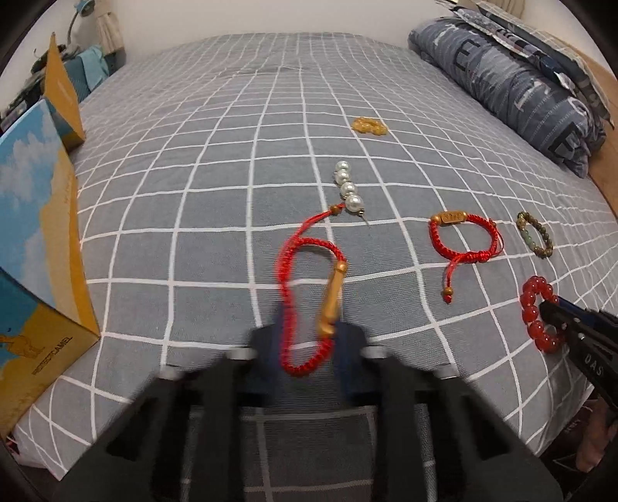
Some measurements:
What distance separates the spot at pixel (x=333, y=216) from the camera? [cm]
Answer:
15.1
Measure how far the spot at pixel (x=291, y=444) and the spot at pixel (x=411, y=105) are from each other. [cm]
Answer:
47.3
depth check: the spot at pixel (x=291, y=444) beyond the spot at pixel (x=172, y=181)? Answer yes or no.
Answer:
No
